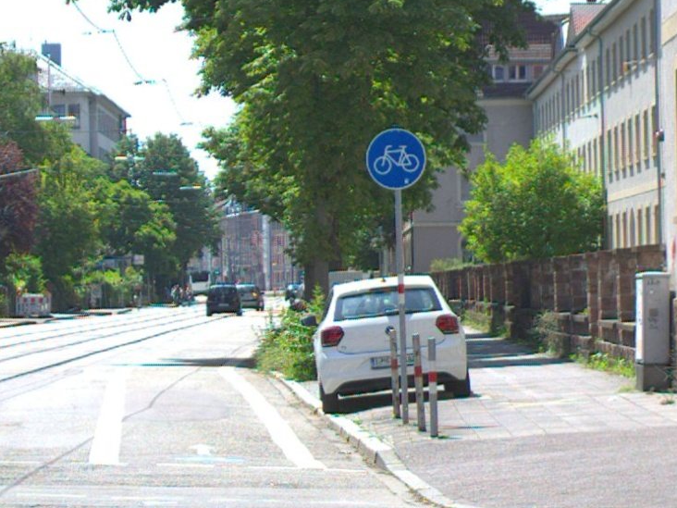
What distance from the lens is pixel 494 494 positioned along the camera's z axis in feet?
75.8

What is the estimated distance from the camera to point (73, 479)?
24.1 m

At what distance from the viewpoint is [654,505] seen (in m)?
21.4

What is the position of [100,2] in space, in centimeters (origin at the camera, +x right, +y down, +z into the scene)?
(-494, -520, 6601)

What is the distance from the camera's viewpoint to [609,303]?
49.4 meters

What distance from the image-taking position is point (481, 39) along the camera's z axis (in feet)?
175

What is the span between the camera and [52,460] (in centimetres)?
2655

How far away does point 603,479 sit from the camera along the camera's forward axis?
2346 cm

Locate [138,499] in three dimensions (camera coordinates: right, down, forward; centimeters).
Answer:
(-141, 171, 2224)

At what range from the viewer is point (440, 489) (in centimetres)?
2402

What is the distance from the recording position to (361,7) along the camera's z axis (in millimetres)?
51063

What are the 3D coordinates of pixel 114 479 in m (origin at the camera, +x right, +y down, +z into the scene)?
(-1.71, 1.71, 24.17)
